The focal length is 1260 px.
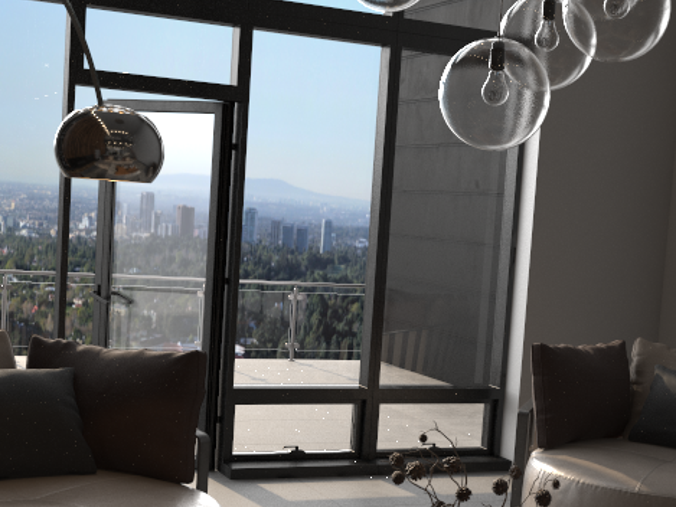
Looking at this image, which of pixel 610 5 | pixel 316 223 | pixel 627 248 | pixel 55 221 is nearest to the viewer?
pixel 610 5

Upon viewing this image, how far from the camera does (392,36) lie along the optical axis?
6.98 meters

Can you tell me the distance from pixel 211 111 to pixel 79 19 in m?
0.82

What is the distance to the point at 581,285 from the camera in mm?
7355

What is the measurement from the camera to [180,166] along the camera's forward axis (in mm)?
6918

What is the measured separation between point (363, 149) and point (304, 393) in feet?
4.58

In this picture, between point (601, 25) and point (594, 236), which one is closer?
point (601, 25)

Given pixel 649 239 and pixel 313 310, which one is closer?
pixel 313 310

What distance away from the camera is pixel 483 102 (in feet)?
8.60

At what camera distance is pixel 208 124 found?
6.82 metres

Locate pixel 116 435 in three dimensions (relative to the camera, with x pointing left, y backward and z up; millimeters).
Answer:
(824, -4720, -682)

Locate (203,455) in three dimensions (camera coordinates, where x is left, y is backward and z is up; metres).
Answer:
(0.51, -4.83, -0.78)

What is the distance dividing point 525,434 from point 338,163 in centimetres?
194

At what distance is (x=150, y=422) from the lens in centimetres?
470

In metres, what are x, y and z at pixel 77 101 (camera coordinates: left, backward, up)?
(4.63, -23.06, 2.68)

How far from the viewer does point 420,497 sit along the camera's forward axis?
21.1 feet

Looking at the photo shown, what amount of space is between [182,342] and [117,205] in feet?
2.87

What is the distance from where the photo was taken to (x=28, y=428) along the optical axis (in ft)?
14.9

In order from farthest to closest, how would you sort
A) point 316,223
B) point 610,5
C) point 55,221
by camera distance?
point 316,223 > point 55,221 > point 610,5

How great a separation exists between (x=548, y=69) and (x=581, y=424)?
3284mm

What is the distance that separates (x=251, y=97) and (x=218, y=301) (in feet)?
3.61

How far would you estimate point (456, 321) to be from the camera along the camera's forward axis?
7.35 m

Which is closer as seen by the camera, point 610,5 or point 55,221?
point 610,5
